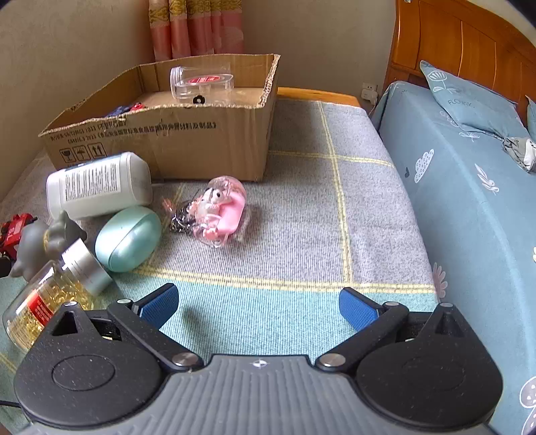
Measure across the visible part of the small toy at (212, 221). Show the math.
Real span ≈ 4.1 cm
Opposite edges: (201, 195), (222, 245)
Span in pixels = √((222 − 201)² + (245 − 195)²) = 54 px
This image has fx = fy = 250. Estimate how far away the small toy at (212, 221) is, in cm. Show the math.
Distance from the camera = focal length × real span / span in pixels = 250 × 4.1 / 54 = 19.0 cm
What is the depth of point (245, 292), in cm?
16.1
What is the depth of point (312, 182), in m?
0.23
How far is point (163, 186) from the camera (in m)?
0.23
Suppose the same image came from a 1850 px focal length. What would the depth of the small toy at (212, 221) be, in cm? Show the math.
Distance from the camera = focal length × real span / span in pixels = 1850 × 4.1 / 54 = 140.5 cm
